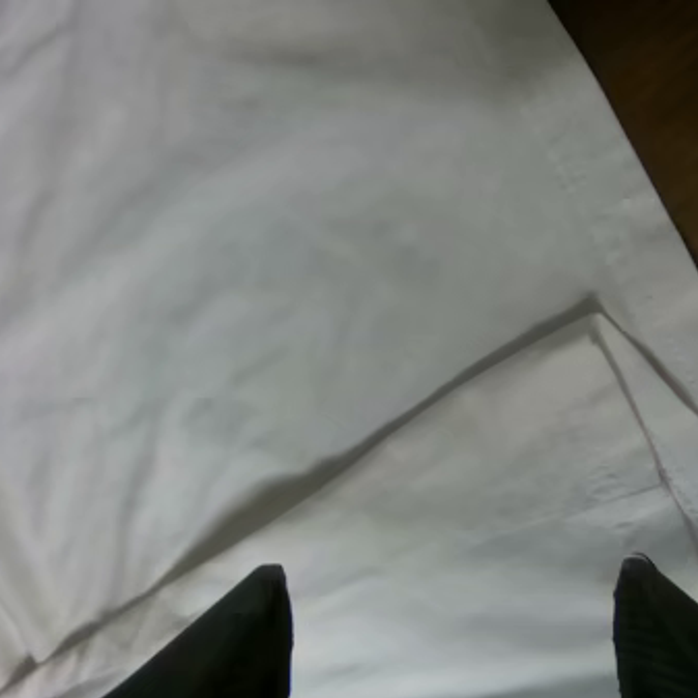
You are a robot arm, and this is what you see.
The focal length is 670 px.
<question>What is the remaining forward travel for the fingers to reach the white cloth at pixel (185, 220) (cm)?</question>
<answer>Roughly 14.4 cm</answer>
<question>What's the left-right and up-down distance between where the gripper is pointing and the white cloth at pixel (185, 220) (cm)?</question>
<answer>Left 8.5 cm, up 2.5 cm</answer>
